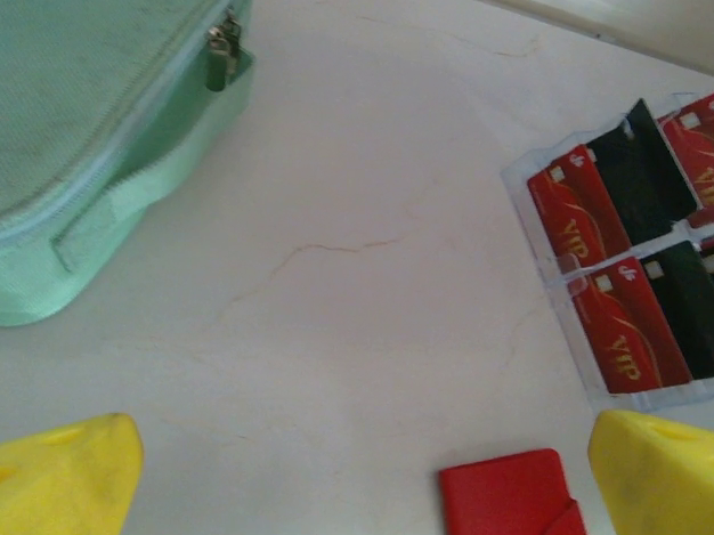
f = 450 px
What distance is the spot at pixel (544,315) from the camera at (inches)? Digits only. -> 13
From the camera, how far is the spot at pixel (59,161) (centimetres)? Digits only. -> 16
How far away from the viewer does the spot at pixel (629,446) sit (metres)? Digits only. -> 0.08
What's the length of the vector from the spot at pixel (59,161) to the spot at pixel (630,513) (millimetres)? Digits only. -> 192
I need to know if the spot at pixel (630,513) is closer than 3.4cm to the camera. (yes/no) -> No.
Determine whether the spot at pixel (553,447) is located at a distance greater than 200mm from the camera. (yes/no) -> Yes.
